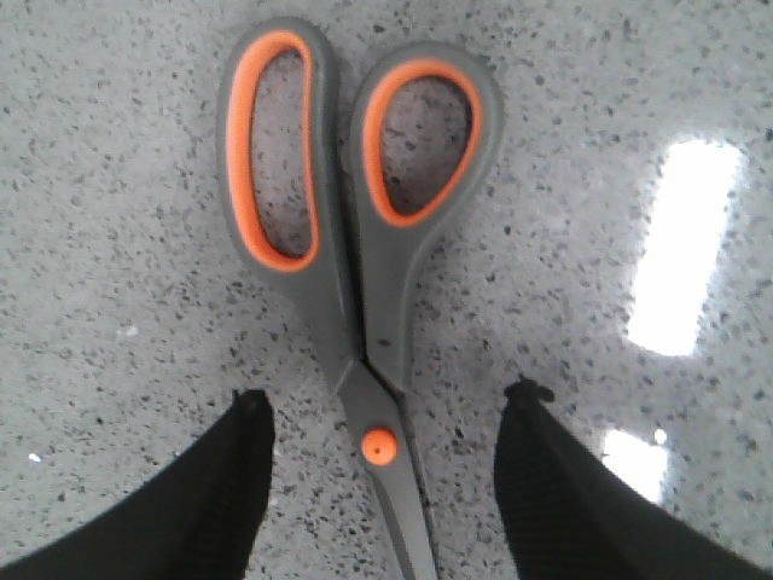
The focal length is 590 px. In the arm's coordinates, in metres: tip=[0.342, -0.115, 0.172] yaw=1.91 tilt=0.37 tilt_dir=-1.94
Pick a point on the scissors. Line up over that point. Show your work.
Scissors: pixel (360, 332)
Spot straight below the gripper: (435, 362)
Offset right in the image ≈ -0.022 m
Offset up in the image ≈ 0.008 m
Image right, in the arm's axes = (cos(yaw), sin(yaw)) = (cos(1.91), sin(1.91)) = (-0.333, 0.943)
Image up, in the arm's axes = (-sin(yaw), cos(yaw)) = (-0.943, -0.333)
Move = offset right × image right + offset up × image up = -0.022 × (-0.333, 0.943) + 0.008 × (-0.943, -0.333) = (0.000, -0.023) m
Target = tip + move = (0.342, -0.115) + (0.000, -0.023) = (0.342, -0.138) m
Distance to move = √(0.000² + (-0.023)²) = 0.023 m
Lined up before the move (within 0.02 m)? 0.023 ≥ 0.02, so no
